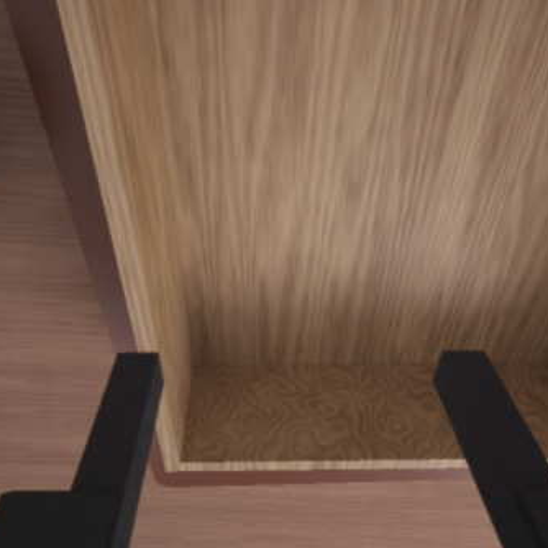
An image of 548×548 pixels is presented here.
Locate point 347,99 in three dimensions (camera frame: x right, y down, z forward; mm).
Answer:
(25, -60, 154)

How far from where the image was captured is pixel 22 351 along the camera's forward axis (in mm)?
224

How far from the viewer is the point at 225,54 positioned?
0.470 ft

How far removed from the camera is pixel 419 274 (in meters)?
0.200

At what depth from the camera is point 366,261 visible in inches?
7.66

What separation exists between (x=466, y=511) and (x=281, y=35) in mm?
352

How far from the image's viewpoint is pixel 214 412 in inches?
8.07

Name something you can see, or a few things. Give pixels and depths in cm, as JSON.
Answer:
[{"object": "bin", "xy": [396, 117], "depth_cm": 15.8}]

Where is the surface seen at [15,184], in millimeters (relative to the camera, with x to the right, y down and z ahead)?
(-102, -35, 170)

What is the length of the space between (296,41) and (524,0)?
70 millimetres

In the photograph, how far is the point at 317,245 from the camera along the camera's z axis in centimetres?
18.8

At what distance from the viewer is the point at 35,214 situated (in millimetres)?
178

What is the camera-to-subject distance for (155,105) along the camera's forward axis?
0.476 feet

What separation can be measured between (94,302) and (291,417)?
0.351 feet
